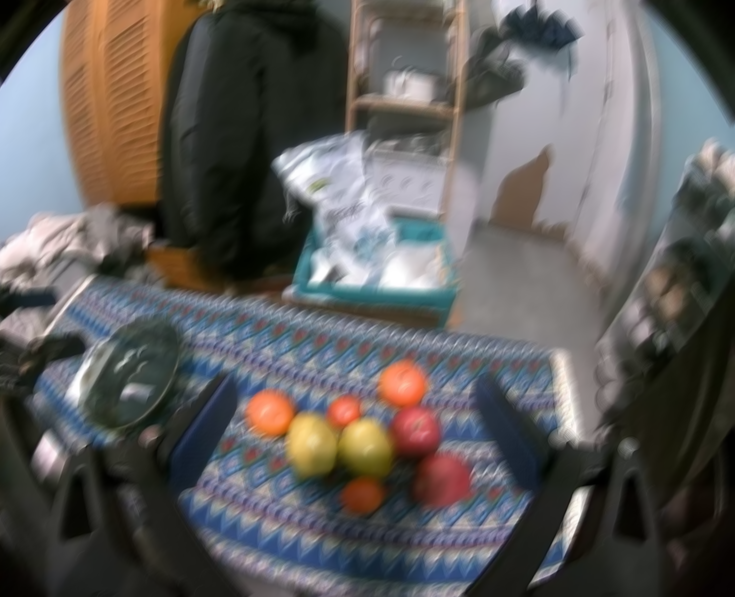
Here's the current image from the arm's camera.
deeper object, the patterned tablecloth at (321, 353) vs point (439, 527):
The patterned tablecloth at (321, 353)
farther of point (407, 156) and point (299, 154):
Point (407, 156)
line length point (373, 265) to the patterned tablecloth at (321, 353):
10.4 inches
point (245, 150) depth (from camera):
21.4 inches
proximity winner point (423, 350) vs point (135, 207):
Point (423, 350)
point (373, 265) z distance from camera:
24.6 inches
